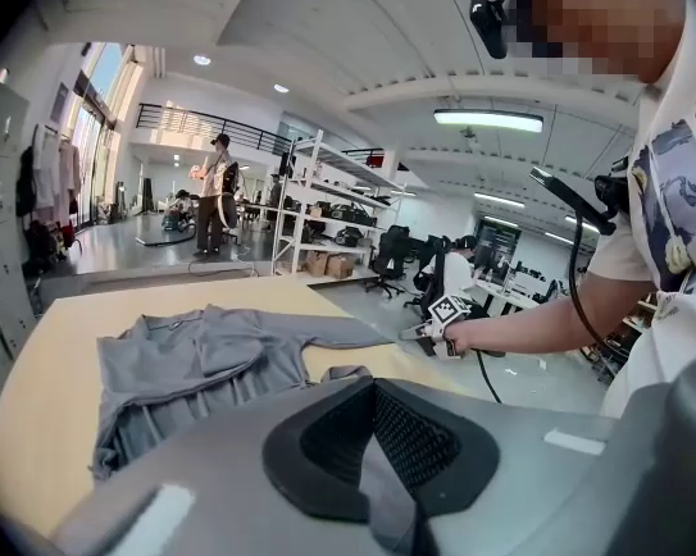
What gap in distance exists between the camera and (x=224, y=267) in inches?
91.37

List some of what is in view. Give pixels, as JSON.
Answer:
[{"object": "robe", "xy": [178, 358]}]

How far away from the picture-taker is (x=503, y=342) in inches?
12.60

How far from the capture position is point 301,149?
2.233 meters

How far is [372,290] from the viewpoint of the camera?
3.254 m

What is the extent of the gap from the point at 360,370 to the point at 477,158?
4089 mm

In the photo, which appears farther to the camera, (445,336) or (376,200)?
(376,200)

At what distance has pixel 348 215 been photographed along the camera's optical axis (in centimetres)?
288.4

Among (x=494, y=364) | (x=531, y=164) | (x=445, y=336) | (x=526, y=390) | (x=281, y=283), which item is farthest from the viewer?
(x=531, y=164)

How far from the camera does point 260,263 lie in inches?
106.59

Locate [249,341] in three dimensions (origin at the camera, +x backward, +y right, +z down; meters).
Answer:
(-0.435, -0.241, 0.151)

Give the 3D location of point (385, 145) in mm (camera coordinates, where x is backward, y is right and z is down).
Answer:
(-3360, 678, -2634)

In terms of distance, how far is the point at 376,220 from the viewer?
355.5 cm

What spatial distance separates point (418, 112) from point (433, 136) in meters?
0.773

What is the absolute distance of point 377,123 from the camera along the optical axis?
2847 mm

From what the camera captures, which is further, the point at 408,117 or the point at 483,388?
the point at 408,117

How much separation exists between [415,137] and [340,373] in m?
4.067

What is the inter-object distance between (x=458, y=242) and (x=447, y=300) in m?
1.589
